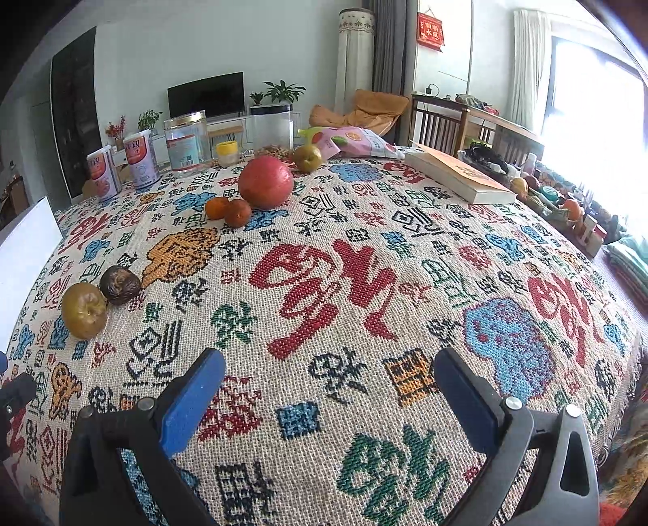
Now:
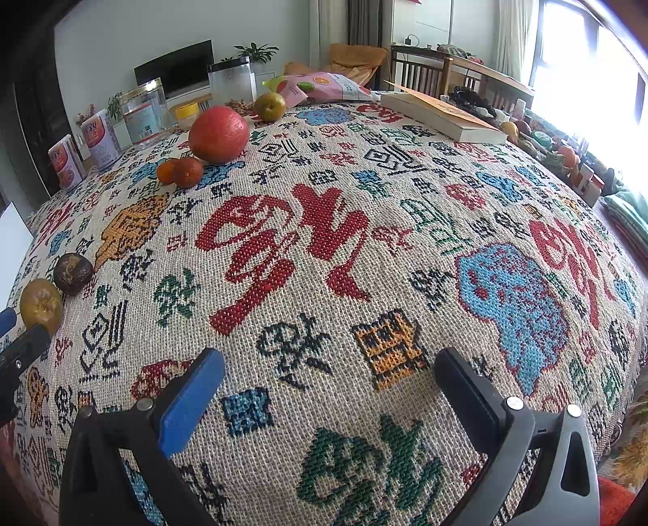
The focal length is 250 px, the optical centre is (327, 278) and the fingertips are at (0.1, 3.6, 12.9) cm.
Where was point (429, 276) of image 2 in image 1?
[442, 324]
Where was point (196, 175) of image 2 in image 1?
[246, 217]
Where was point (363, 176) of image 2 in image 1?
[392, 237]
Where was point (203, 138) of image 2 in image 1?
[253, 185]
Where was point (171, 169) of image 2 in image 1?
[221, 208]
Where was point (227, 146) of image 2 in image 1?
[275, 195]
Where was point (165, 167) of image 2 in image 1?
[214, 204]
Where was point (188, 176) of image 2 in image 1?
[239, 218]
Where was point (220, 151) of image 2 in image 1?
[269, 199]
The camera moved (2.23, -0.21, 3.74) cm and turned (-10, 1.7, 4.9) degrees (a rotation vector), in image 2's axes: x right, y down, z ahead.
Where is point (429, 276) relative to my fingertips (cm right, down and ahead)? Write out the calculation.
Match in image 1: (442, 324)
Lens distortion: small
With the camera's turn undone = (442, 324) rotated by (10, -1.7, -4.9) degrees = (433, 270)
Disparity in y = 270 - 276 = -6 px, too small to triangulate
Estimated depth ≈ 13.9 cm
Right of the camera ≈ 6.0 cm
Down from the camera ≈ -0.1 cm
From the fingertips = (right, down, depth) - fingertips = (6.0, -0.1, 13.9) - (0.1, 3.6, 12.9) = (5.9, -3.7, 1.0) cm
Between the fingers? no
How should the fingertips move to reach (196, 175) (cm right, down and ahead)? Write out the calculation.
Match in image 1: (246, 217)
Lens distortion: too large to triangulate
Estimated depth ≈ 20.1 cm
Right of the camera ≈ -12.6 cm
Down from the camera ≈ -9.9 cm
From the fingertips = (right, down, depth) - fingertips = (-12.6, -9.9, 20.1) - (0.1, 3.6, 12.9) = (-12.7, -13.5, 7.2) cm
Between the fingers? no
